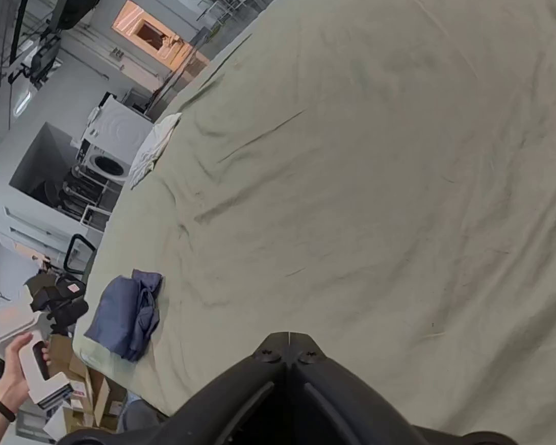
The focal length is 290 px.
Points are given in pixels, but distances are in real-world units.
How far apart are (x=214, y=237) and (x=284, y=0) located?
78.5cm

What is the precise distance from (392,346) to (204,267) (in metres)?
0.25

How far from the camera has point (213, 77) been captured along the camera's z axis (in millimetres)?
801

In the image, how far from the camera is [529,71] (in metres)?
0.15

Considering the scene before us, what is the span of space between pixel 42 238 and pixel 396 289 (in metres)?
7.66

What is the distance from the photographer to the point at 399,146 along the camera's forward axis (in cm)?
21.9

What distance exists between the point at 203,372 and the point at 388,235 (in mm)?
232

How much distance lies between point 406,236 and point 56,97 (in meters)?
8.33

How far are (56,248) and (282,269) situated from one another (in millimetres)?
7498

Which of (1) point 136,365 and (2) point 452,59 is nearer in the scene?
(2) point 452,59

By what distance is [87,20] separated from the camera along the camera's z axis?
203.59 inches

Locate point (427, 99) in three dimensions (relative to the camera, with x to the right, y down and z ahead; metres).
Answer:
(0.129, -0.106, 0.215)

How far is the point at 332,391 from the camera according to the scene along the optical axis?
0.233ft

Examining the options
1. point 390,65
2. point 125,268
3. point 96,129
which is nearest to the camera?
point 390,65

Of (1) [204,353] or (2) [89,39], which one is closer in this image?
(1) [204,353]

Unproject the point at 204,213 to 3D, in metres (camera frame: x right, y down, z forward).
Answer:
(-0.108, -0.013, 0.416)

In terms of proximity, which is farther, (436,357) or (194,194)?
(194,194)

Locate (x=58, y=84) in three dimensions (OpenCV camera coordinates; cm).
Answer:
(-563.3, -339.9, 544.2)

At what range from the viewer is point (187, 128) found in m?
0.73

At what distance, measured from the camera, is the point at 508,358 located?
109 millimetres

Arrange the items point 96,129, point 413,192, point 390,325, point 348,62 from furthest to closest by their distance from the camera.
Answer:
point 96,129, point 348,62, point 413,192, point 390,325

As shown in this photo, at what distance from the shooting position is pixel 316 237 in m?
0.25

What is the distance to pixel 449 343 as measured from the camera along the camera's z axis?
137mm
